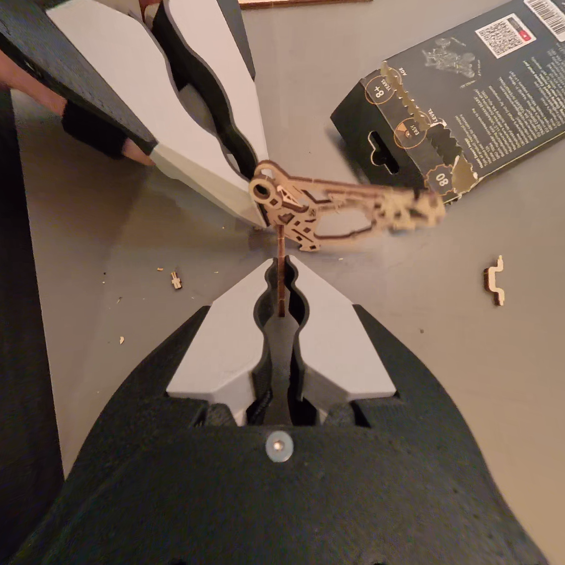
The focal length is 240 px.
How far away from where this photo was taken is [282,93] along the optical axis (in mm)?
176

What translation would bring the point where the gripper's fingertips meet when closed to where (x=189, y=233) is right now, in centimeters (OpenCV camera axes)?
(-6.3, -1.8, 0.5)

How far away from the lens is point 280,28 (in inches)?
7.24

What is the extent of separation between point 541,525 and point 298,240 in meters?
0.212

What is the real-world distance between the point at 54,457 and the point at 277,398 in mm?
135

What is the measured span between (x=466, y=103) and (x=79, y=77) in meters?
0.193

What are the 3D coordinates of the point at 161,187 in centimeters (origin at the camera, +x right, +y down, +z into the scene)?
(-8.3, -6.5, 16.2)

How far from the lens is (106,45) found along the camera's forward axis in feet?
0.262

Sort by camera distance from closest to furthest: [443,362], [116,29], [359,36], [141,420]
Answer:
[141,420]
[116,29]
[443,362]
[359,36]

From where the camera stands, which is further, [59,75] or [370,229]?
[370,229]

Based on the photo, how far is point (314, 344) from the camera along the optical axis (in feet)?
0.255

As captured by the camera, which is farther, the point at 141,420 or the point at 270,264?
the point at 270,264

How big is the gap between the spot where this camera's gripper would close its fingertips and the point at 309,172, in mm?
67

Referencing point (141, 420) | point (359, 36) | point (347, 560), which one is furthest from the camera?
point (359, 36)

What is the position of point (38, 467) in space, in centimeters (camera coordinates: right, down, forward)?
(-14.1, 10.7, 13.8)

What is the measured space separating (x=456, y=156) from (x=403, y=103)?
0.045 meters

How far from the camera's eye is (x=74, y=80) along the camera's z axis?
7.7cm

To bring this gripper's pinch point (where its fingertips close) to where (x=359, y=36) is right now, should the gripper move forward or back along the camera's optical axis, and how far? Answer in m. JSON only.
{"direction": "forward", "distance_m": 0.032}

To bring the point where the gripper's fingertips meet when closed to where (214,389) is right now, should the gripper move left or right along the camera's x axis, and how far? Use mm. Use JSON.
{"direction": "left", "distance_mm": 19}

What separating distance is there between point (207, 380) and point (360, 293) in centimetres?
11.5

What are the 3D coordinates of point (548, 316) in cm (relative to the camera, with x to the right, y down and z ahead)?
(17.1, 2.2, 15.2)

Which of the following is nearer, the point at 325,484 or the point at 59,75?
the point at 325,484

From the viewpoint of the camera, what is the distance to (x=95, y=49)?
7.9cm

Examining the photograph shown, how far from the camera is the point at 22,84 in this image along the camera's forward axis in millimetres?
97

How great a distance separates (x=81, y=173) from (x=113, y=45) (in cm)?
11.5

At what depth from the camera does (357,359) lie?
0.240ft

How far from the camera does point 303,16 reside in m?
0.186
